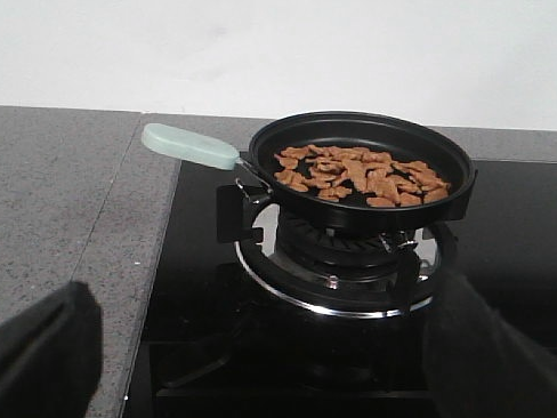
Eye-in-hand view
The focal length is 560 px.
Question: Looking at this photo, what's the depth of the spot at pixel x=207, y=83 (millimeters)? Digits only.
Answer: 664

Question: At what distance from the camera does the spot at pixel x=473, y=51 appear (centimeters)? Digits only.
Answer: 65.5

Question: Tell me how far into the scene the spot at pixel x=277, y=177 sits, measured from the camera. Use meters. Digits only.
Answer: 0.420

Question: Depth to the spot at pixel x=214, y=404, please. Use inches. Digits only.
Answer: 12.7

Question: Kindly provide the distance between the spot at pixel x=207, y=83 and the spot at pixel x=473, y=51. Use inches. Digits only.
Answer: 12.4

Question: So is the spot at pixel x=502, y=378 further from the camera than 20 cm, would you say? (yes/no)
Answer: no

